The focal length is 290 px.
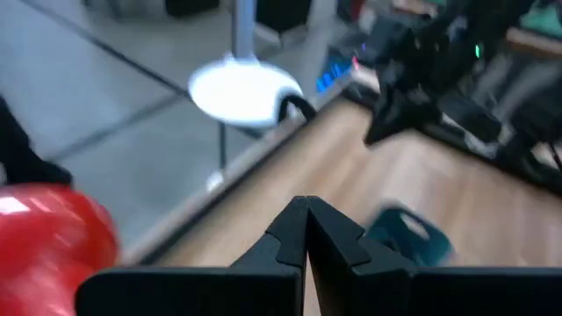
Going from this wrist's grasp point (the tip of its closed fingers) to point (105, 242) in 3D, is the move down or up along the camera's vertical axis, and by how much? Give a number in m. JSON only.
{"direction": "down", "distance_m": 0.052}

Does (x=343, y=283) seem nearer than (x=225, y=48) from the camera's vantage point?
Yes

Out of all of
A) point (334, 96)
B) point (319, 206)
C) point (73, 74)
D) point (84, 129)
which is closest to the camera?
point (319, 206)

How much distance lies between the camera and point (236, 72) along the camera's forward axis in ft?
3.651

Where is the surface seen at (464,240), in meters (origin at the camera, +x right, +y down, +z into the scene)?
(0.282, 0.125, 0.437)

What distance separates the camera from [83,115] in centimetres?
182.0

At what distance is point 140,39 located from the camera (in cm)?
268.3

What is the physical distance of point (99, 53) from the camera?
7.872 ft

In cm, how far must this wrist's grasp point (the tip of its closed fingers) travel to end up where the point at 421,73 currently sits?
22.9

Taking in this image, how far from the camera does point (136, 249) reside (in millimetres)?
357

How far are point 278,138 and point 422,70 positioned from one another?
0.304 meters

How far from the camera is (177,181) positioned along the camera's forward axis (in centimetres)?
152.2

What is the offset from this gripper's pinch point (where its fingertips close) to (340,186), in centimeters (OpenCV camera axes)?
(8.8, 2.5, 37.8)

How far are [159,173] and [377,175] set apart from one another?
1.337 meters

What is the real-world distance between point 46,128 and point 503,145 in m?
2.190

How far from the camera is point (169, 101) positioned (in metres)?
2.042

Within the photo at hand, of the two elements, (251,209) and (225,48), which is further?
(225,48)

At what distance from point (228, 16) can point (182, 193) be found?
2.700 m

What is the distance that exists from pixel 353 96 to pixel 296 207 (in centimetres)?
62.8

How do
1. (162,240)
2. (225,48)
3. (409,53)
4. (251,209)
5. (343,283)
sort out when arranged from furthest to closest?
1. (225,48)
2. (251,209)
3. (162,240)
4. (409,53)
5. (343,283)

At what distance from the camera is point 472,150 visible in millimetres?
582

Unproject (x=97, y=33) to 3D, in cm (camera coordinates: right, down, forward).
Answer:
(-174.9, -119.4, 264.8)

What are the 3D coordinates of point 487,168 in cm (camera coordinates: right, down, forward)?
(41.1, 1.7, 56.4)

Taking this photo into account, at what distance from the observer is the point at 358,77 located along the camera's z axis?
0.736 meters

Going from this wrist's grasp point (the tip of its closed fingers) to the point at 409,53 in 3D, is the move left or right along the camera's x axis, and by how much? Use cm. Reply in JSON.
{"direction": "right", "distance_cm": 10.2}

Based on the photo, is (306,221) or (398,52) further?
(398,52)

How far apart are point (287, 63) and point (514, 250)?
2.557 meters
